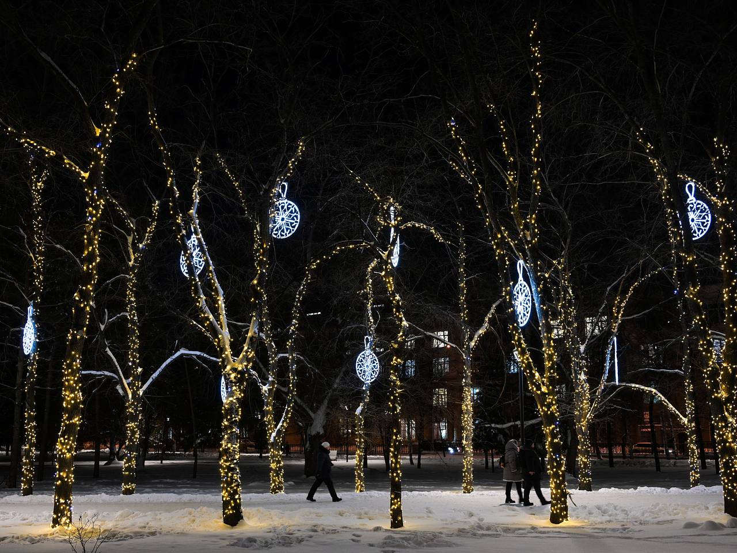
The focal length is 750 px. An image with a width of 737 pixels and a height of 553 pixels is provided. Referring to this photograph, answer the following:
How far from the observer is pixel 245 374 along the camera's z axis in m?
13.5

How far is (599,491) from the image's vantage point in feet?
73.3

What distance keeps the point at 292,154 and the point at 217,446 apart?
52282 millimetres

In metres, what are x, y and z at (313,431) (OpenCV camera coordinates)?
(-2.24, 6.31, 30.80)

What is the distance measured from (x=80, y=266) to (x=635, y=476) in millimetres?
27207

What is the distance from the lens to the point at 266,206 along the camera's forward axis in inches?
611

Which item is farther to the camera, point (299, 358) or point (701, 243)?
point (299, 358)

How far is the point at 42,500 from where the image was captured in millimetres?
19375

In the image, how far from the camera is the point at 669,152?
1427cm

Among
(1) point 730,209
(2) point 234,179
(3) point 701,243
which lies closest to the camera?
(1) point 730,209

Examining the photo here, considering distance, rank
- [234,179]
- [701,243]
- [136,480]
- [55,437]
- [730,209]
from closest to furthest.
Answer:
[730,209] → [234,179] → [701,243] → [136,480] → [55,437]

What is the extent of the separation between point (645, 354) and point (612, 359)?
8.54 meters

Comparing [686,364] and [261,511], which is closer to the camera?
[261,511]

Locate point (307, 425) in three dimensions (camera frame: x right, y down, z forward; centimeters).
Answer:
(-334, 821, 4147)

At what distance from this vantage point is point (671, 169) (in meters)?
14.5

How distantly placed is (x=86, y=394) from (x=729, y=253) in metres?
28.1

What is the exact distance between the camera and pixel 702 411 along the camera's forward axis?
194 ft

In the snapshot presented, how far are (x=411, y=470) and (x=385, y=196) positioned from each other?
2824cm

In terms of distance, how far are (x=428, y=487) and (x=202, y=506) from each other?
1185 centimetres

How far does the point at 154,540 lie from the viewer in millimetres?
11539

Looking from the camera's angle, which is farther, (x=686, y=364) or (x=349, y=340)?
(x=349, y=340)

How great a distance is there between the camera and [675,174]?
47.5ft

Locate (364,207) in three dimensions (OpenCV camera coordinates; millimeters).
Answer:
(-131, -2092, 22938)
